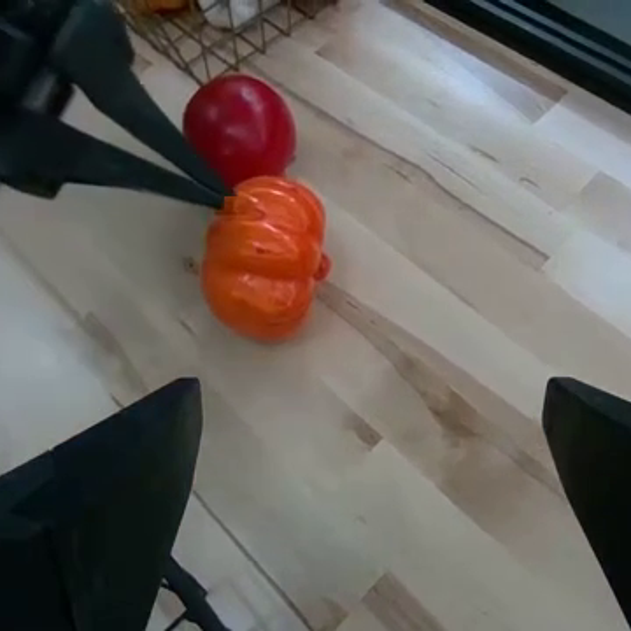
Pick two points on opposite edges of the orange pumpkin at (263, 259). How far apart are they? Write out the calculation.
Physical span ~ 8.1 cm
Endpoints: (236, 332), (293, 181)
Span in pixels = sqrt((293 - 236)**2 + (332 - 181)**2) = 161 px
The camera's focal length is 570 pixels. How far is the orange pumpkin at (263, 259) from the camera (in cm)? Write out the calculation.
Distance from the camera = focal length * physical span / span in pixels = 570 * 8.1 / 161 = 28.7 cm
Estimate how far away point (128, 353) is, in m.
0.324
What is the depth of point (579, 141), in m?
0.369
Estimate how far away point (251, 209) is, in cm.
27.6
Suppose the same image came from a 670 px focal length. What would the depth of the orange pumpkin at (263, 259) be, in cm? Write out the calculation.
Distance from the camera = focal length * physical span / span in pixels = 670 * 8.1 / 161 = 33.7 cm
